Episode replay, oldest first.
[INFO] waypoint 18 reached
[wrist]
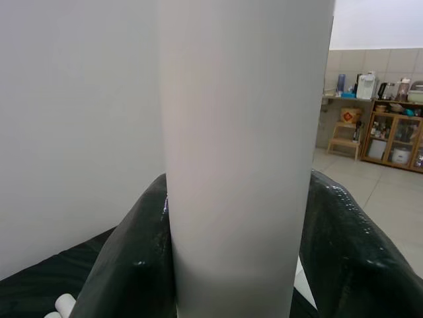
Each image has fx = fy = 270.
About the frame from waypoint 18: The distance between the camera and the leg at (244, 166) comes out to 0.055 m.
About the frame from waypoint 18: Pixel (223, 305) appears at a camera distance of 0.063 m.
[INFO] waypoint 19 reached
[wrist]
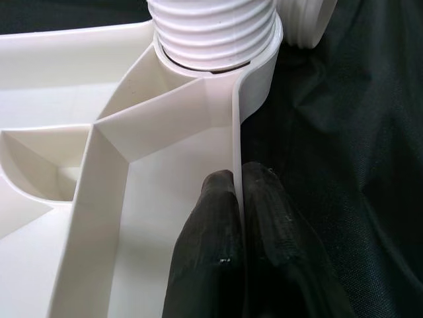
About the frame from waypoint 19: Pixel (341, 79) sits 0.143 m from the camera.
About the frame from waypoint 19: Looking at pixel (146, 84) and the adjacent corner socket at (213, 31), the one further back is pixel (146, 84).
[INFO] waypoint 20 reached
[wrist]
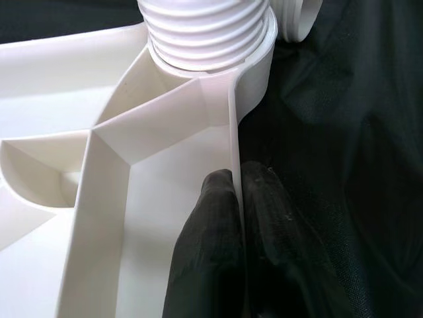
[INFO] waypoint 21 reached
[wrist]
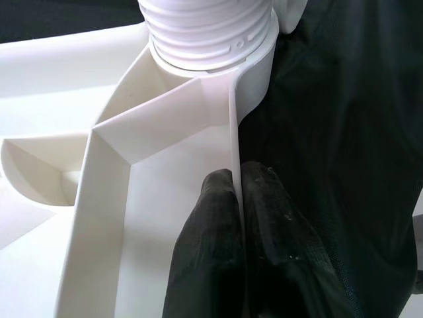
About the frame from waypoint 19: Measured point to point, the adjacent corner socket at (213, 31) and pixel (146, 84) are 0.060 m apart.
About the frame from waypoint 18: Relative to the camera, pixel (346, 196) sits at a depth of 0.071 m.
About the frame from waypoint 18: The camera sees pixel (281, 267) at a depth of 0.063 m.
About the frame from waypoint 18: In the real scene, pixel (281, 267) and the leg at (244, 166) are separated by 0.027 m, point to point.
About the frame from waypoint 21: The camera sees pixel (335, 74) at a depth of 0.126 m.
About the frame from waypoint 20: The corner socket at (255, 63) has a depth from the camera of 0.114 m.
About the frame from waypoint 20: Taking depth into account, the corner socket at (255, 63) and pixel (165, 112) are 0.044 m apart.
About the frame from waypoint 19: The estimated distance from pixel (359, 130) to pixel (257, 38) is 0.066 m.
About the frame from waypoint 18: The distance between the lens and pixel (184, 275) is 0.062 m.
